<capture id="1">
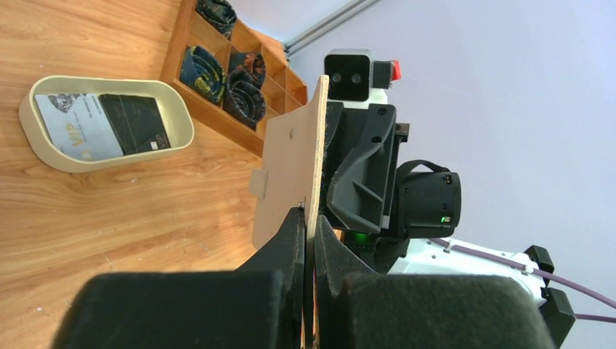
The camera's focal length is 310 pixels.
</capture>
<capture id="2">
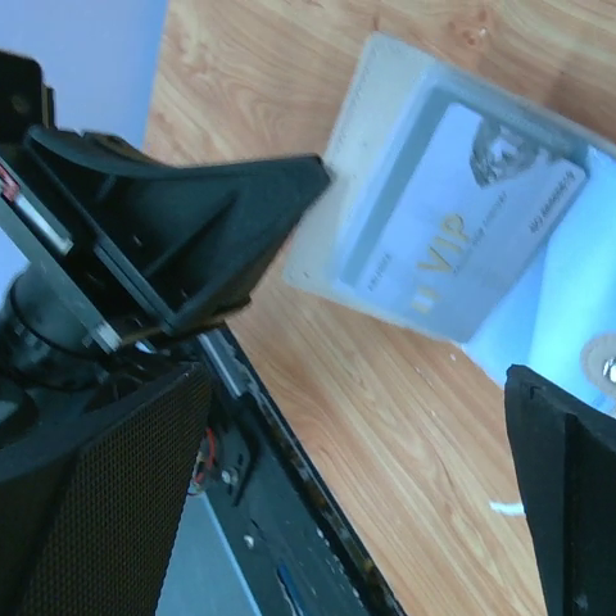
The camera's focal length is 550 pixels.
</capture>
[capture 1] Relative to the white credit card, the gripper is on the right.
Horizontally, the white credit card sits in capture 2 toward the right.
